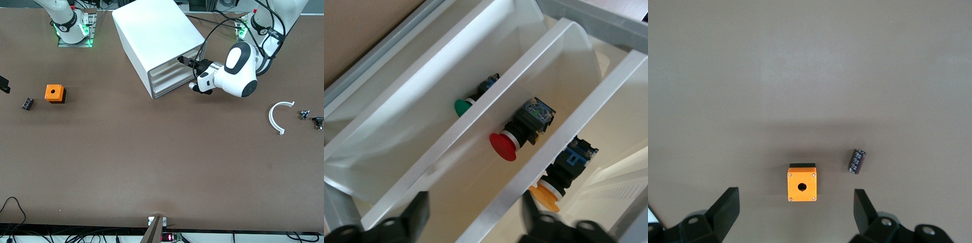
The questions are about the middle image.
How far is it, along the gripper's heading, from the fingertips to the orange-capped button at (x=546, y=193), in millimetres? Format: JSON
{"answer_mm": 46}

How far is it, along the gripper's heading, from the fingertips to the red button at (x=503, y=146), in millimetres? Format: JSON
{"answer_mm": 77}

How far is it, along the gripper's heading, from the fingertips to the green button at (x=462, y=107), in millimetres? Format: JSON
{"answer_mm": 105}

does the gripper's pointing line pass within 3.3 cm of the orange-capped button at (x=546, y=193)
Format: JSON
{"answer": false}

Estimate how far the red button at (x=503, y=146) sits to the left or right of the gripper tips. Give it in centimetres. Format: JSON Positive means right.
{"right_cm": 2.9}

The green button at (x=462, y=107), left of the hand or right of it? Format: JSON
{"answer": "left"}

